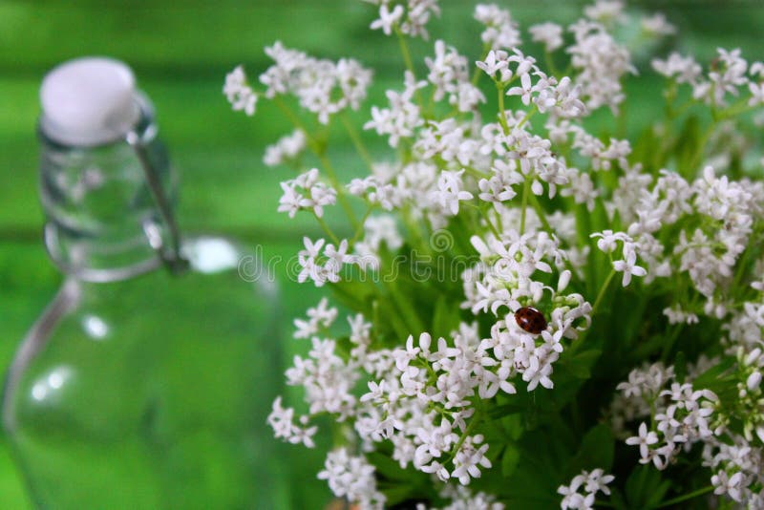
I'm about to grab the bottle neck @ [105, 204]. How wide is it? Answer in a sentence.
The real width of the bottle neck @ [105, 204] is roughly 33 mm.
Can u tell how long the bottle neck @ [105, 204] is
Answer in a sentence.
Along its longest axis, the bottle neck @ [105, 204] measures 51 mm.
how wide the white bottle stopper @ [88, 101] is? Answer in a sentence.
The white bottle stopper @ [88, 101] is approximately 24 mm in width.
